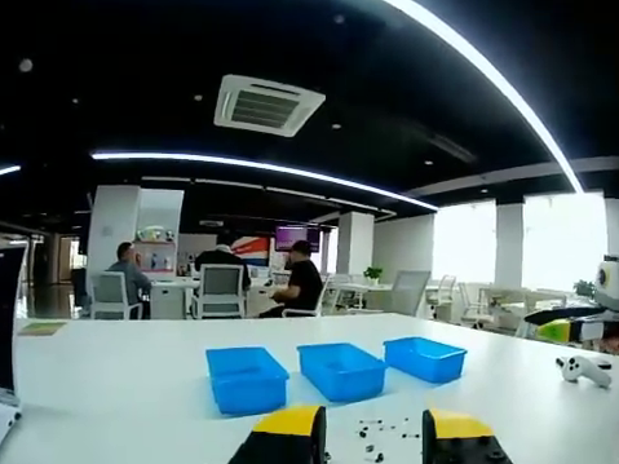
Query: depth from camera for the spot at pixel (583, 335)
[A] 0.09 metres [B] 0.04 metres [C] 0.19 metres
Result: C
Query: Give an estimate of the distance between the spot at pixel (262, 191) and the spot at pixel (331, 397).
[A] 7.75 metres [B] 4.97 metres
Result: B
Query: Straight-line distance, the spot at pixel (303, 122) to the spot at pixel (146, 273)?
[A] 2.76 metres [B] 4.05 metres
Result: A
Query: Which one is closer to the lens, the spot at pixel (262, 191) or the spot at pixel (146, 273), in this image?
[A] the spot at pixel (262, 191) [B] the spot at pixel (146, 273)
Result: B
